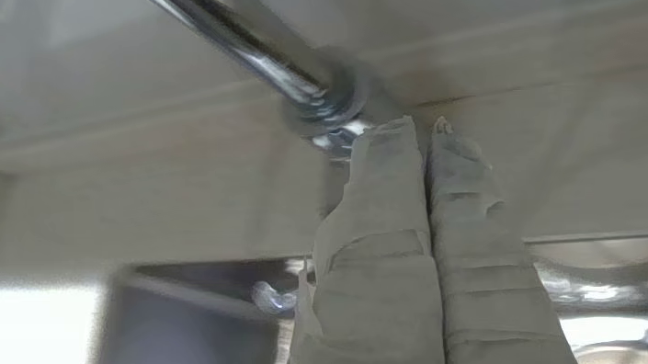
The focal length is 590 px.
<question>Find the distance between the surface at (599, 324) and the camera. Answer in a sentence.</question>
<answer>The surface at (599, 324) appears at a camera distance of 437 millimetres.</answer>
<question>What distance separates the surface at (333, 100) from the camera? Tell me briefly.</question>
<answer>The camera depth at the surface at (333, 100) is 261 millimetres.</answer>
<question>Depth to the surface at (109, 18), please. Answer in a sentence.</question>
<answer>The estimated depth of the surface at (109, 18) from the camera is 353 millimetres.</answer>
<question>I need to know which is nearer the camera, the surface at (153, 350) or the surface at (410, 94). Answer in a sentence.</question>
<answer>Of the two, the surface at (153, 350) and the surface at (410, 94), the one nearest the camera is the surface at (410, 94).</answer>
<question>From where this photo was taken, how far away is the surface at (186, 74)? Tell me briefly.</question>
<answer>The surface at (186, 74) sits 394 millimetres from the camera.</answer>
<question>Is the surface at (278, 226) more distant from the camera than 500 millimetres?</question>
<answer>no</answer>
